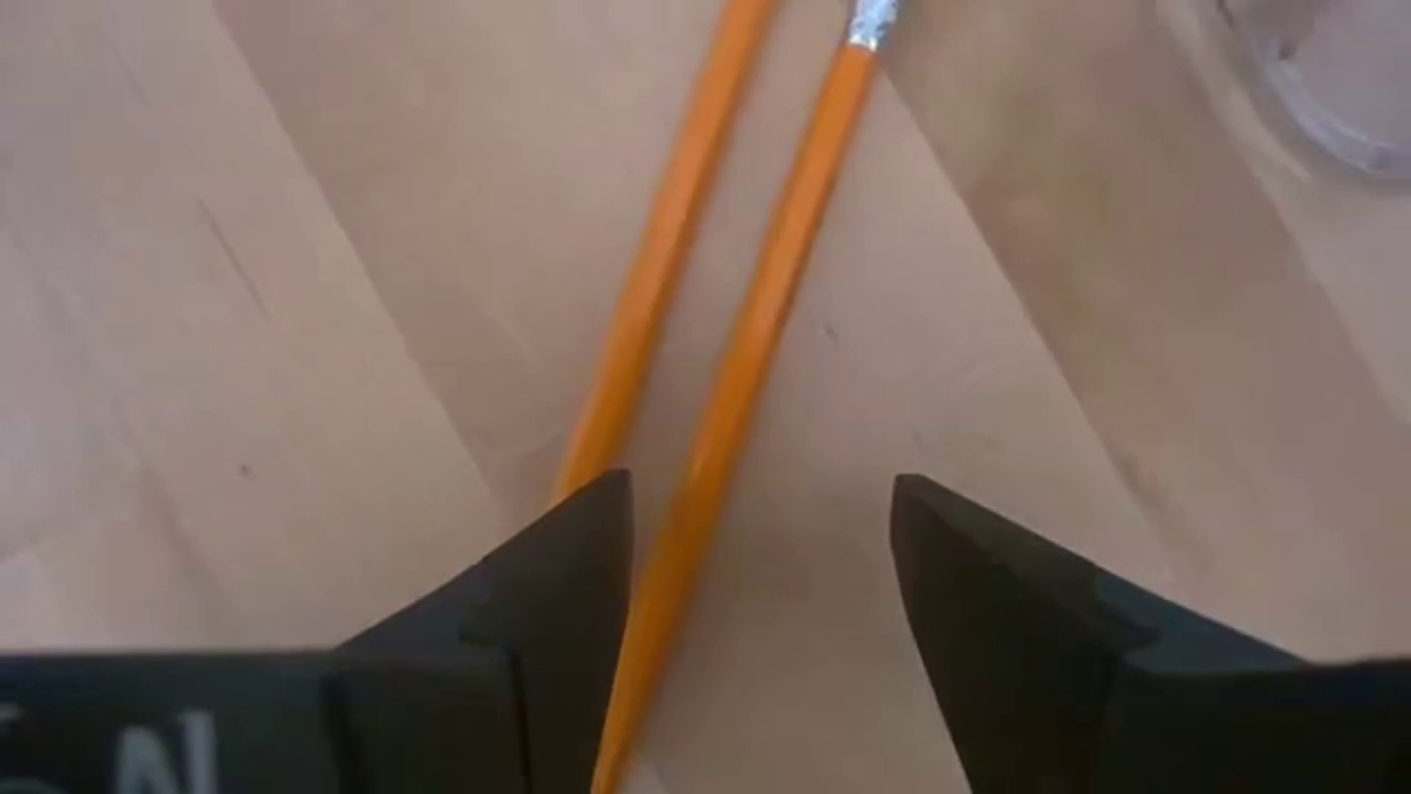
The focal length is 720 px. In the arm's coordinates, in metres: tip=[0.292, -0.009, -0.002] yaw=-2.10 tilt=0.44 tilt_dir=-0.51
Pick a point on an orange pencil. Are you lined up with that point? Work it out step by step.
Orange pencil: pixel (684, 541)
Going straight down, the gripper lands at: (766, 514)
Gap right in the picture ≈ -0.014 m
Gap up in the picture ≈ -0.004 m
Picture right, in the arm's axes = (cos(yaw), sin(yaw)) = (cos(-2.10), sin(-2.10)) = (-0.505, -0.863)
Picture up, in the arm's axes = (-sin(yaw), cos(yaw)) = (0.863, -0.505)
Move = gap right * picture right + gap up * picture up = -0.014 * (-0.505, -0.863) + (-0.004) * (0.863, -0.505) = (0.004, 0.014) m
Target = tip + move = (0.292, -0.009) + (0.004, 0.014) = (0.296, 0.005) m
Length of the move = sqrt(0.004^2 + 0.014^2) = 0.015 m
Lined up (within 0.02 m)? 0.015 < 0.02, so yes
